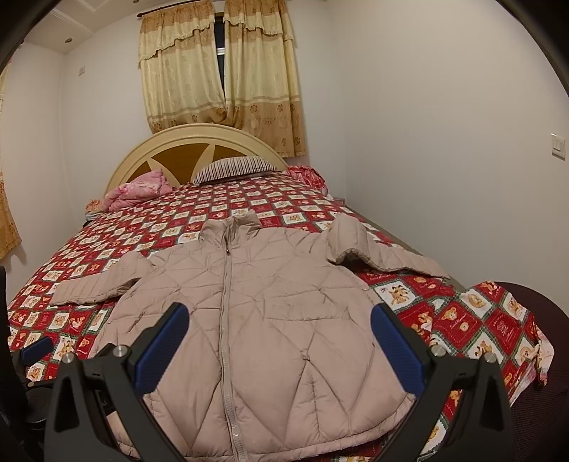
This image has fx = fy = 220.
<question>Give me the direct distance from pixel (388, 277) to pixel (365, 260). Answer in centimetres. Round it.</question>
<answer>7 cm.</answer>
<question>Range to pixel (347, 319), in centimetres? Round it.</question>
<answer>29 cm.</answer>
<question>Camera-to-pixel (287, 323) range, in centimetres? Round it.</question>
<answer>30 cm.</answer>
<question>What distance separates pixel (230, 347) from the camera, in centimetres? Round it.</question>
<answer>27 cm.</answer>
